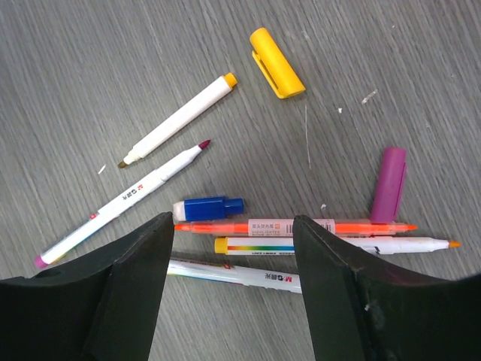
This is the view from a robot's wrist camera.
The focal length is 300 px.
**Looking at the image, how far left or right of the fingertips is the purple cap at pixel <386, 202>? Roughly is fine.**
8 cm right, more or less.

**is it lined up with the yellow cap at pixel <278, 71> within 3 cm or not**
no

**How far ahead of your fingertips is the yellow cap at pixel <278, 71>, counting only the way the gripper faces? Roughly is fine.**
About 7 cm.

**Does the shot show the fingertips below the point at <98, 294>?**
No.

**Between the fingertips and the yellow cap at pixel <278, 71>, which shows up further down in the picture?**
The fingertips are further down in the picture.

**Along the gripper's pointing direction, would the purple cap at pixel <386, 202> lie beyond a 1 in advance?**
no

